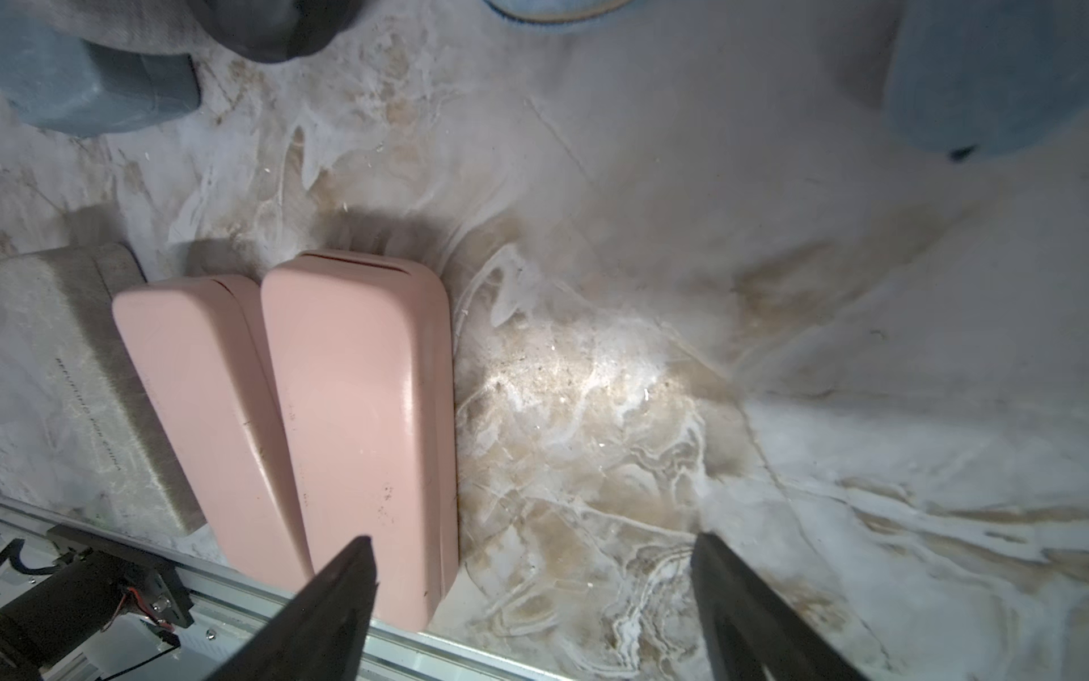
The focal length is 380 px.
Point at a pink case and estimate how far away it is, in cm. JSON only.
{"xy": [357, 313], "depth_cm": 12.8}
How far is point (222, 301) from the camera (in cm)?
16.4
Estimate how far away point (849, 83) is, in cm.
9.2
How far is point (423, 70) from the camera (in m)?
0.12
